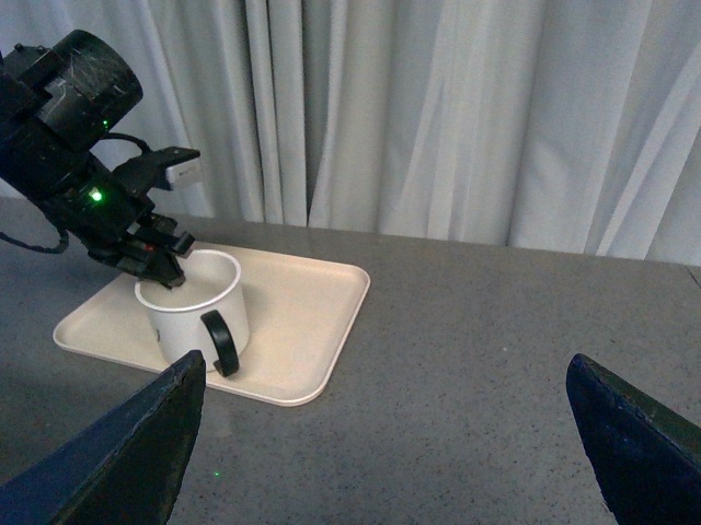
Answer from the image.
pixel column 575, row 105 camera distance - 48.4 cm
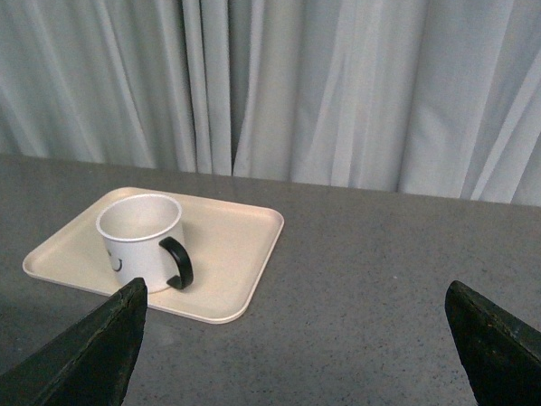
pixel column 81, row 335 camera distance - 7.3 cm
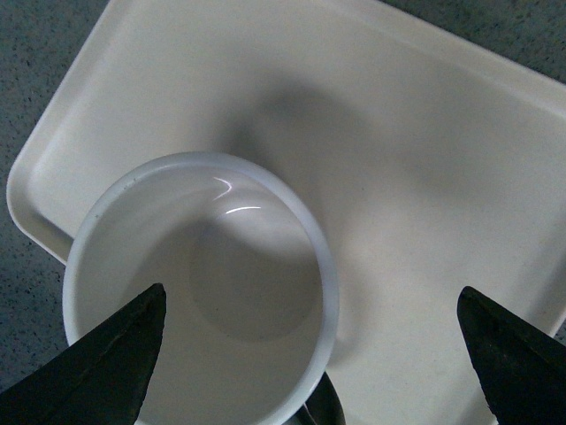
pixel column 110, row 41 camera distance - 22.4 cm
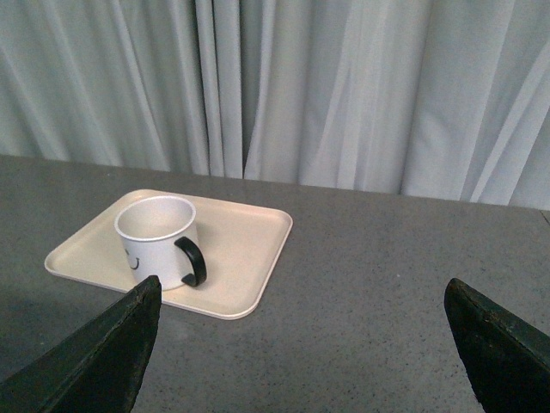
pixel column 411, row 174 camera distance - 59.6 cm
